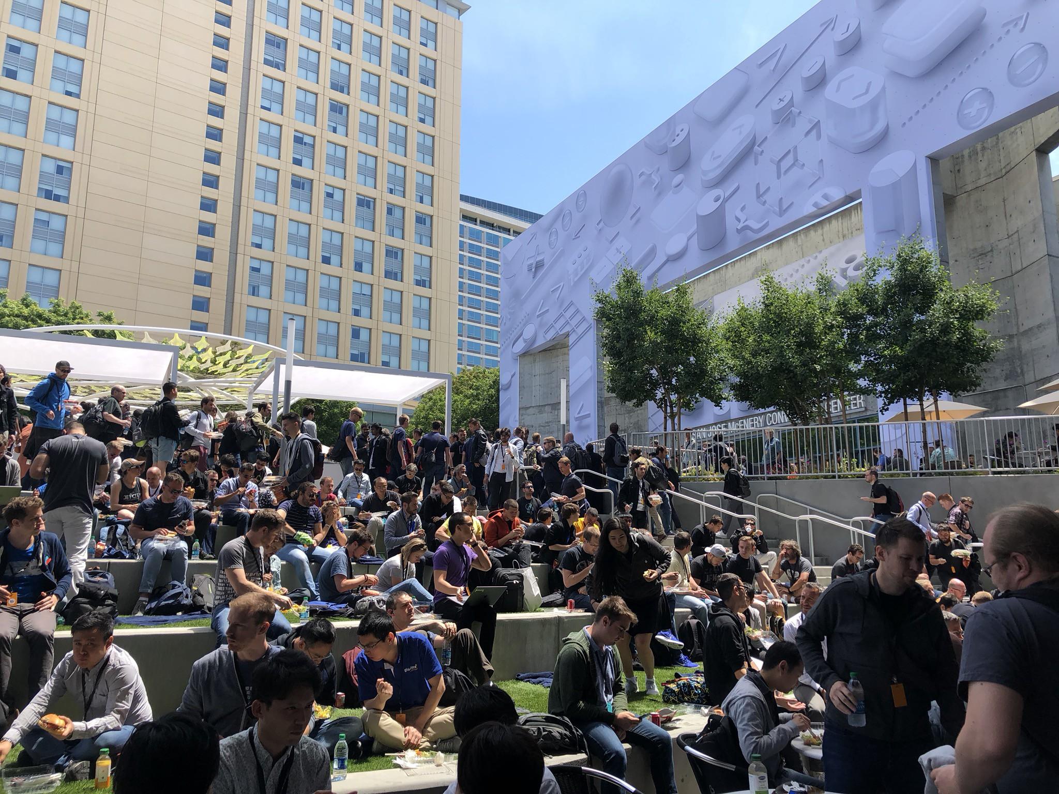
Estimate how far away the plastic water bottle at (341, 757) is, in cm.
448.8
